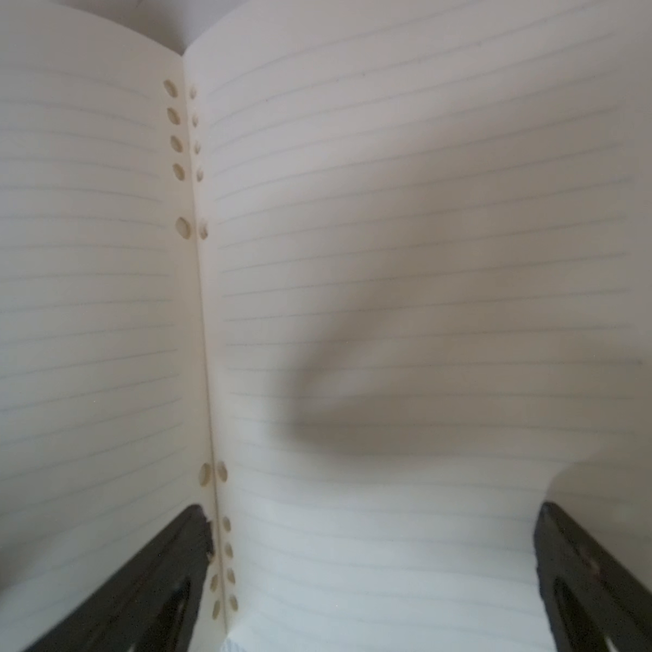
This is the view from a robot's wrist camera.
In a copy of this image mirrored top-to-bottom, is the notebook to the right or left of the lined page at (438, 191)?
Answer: Left.
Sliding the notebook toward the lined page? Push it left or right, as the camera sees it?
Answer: Right.
